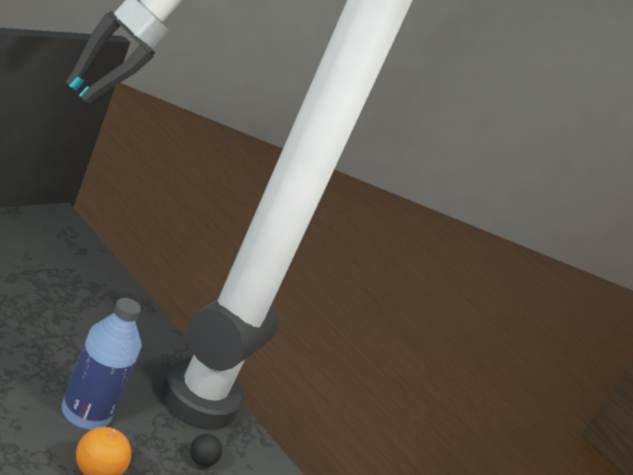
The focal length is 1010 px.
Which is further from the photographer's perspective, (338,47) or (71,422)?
(71,422)

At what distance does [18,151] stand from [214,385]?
0.510 metres

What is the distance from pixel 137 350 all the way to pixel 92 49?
41.7 centimetres

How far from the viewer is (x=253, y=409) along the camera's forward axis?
283.3 cm

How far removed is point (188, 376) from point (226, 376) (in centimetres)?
5.8

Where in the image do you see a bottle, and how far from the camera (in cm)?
(104, 367), 124.0 cm

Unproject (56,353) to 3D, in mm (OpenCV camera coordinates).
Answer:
(-358, 160, 1384)

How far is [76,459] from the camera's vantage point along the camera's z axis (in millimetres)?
1209

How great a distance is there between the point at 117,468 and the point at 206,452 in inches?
5.30

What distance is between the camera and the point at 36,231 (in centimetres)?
160.4

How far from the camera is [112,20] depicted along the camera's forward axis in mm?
1358

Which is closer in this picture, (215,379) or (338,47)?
(338,47)

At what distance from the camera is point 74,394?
1272mm

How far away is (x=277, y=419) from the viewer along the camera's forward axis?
284.0 centimetres

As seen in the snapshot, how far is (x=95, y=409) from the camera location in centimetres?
127.3

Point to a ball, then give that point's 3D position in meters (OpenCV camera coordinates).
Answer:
(206,450), at (-0.142, 0.274, 1.294)

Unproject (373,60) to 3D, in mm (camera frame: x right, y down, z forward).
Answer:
(64, -200, 1146)

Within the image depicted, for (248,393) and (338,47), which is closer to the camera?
(338,47)

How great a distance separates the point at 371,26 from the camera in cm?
112.2
